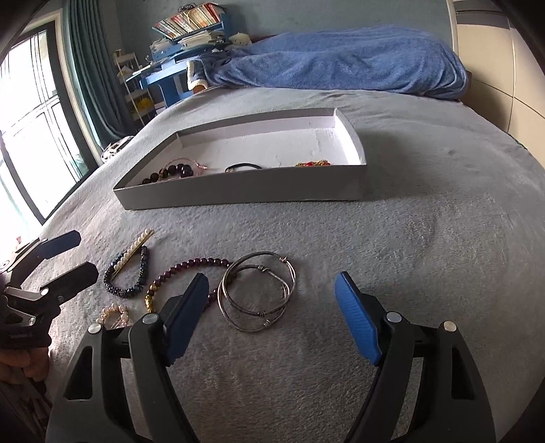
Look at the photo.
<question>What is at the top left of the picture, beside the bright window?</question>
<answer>It is a dark green-blue curtain.</answer>
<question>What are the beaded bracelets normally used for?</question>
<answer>They are worn around the wrist as jewellery.</answer>
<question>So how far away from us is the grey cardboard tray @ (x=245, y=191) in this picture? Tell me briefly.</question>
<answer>Somewhere near 190 millimeters.</answer>
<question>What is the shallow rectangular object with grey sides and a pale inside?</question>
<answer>It is an open tray or box with a few pieces of jewellery in it.</answer>
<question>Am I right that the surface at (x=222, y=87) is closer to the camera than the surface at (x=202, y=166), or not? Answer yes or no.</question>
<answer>No.</answer>
